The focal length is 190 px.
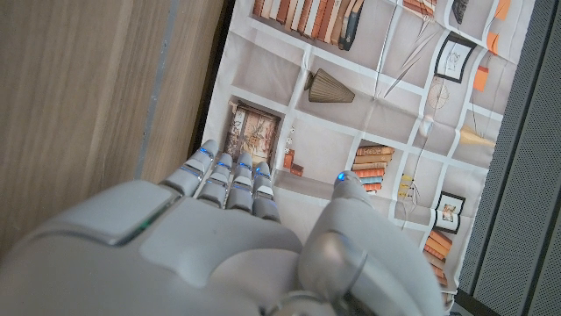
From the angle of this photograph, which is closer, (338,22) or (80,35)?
(80,35)

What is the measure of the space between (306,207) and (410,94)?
16.06 inches

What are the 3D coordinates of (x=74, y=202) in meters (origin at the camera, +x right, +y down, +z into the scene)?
(-0.165, 0.030, 0.158)

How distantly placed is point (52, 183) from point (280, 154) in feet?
1.32

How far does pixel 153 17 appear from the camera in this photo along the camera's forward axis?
0.666ft

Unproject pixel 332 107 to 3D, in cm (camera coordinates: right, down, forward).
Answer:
(14.7, -13.4, 51.2)

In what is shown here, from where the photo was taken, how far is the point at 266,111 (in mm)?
484

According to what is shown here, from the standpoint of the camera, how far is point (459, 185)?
595 mm

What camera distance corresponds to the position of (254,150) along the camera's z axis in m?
0.48

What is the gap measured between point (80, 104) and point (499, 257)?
167.0cm

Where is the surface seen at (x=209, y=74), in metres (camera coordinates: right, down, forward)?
(-0.156, -0.189, 0.449)

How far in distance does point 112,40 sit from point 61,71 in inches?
1.99

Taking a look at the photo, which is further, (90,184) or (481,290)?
(481,290)

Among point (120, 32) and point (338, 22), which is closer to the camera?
point (120, 32)

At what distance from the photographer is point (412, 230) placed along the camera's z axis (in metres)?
0.57

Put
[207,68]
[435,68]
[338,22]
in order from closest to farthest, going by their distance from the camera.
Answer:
[207,68] < [338,22] < [435,68]

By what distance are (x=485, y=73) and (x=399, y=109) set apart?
300 mm

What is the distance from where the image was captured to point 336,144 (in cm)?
52.7

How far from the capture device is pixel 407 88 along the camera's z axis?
534 mm

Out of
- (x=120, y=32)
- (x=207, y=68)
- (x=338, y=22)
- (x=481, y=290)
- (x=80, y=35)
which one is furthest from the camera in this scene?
(x=481, y=290)

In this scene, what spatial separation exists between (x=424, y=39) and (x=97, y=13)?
27.12 inches

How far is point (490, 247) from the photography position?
3.506 feet

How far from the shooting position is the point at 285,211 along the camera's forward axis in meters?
0.51
